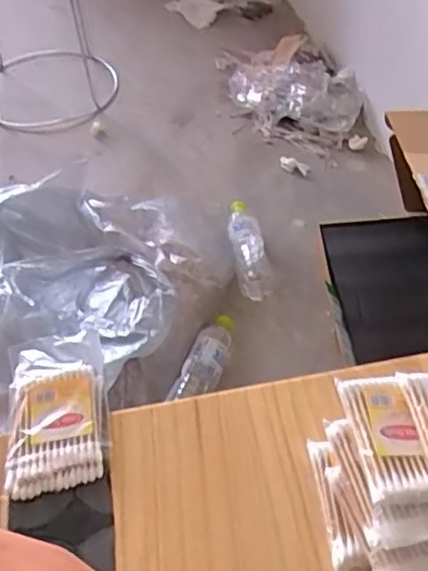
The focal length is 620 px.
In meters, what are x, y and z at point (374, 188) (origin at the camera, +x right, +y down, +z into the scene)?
(0.335, -0.202, 1.271)

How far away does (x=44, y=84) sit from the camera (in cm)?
159.7

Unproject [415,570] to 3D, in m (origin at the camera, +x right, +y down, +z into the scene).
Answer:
(0.106, 0.150, 0.330)

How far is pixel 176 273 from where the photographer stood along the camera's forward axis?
3.436 ft

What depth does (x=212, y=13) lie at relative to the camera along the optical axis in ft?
5.953

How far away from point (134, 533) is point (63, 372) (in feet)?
0.397

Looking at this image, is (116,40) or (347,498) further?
(116,40)

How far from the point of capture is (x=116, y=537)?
38.3 centimetres

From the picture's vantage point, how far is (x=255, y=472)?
40.8 cm

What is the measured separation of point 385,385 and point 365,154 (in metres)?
1.102

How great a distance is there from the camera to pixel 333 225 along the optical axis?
1.158 metres

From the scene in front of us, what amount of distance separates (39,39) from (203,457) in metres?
1.580

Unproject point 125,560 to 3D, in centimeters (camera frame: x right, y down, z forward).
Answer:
(-5.1, 16.0, 37.4)

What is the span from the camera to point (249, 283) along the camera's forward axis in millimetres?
1143

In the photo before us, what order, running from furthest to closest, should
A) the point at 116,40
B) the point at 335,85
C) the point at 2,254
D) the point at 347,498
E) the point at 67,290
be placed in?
the point at 116,40, the point at 335,85, the point at 2,254, the point at 67,290, the point at 347,498

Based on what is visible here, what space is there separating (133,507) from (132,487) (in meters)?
0.013

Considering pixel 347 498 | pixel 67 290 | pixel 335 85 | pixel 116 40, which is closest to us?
pixel 347 498

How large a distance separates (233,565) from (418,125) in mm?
769

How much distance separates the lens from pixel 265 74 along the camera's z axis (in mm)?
1526

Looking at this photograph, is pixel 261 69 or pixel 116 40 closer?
pixel 261 69

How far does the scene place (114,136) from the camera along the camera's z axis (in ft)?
4.820

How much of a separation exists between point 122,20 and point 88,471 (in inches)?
63.10
